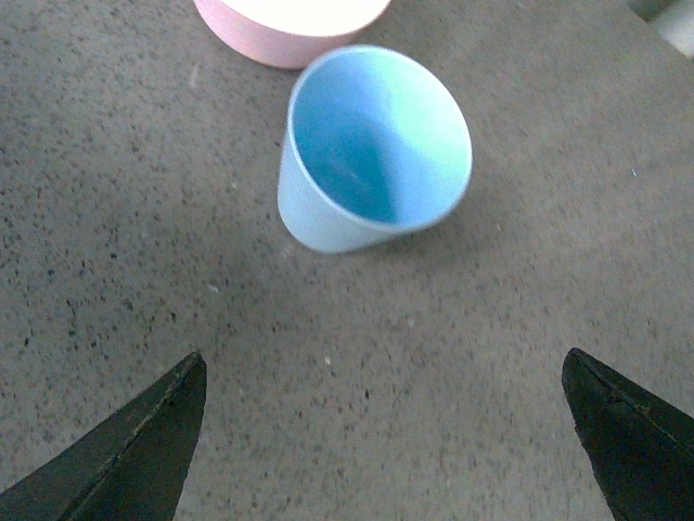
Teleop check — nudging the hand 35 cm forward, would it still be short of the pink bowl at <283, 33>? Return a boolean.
False

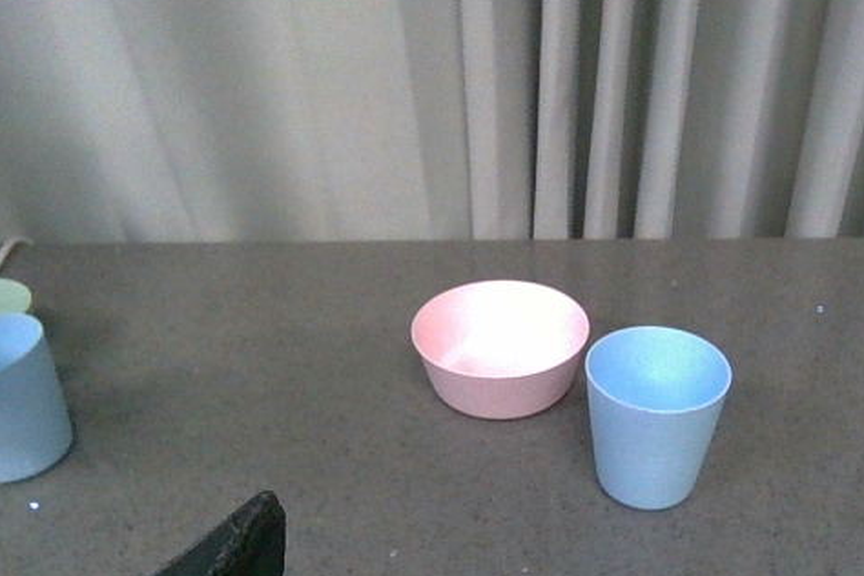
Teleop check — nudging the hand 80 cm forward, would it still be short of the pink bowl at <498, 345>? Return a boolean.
False

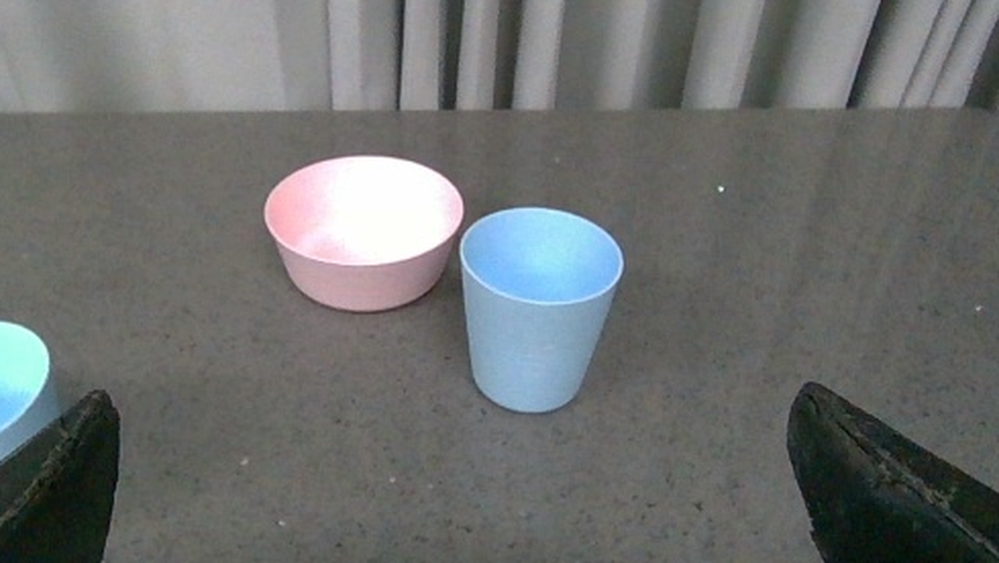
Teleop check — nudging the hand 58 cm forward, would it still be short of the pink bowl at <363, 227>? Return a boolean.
False

